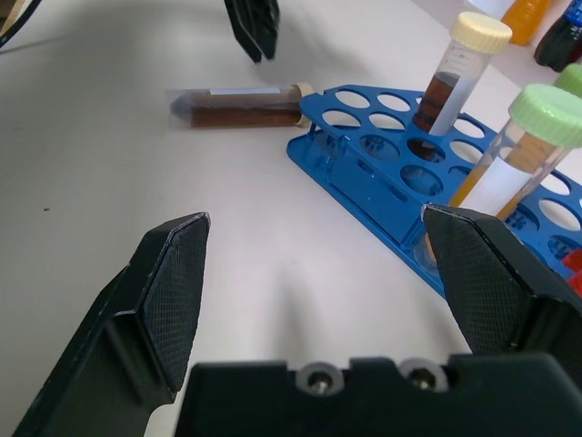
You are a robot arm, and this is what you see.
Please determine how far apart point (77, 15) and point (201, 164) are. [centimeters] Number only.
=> 23.0
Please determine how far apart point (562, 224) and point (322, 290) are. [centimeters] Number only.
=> 18.1
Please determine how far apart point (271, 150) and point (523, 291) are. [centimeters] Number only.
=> 22.6
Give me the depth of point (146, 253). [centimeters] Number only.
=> 7.1
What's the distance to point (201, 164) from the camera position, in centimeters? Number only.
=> 24.3
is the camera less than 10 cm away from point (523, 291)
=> yep
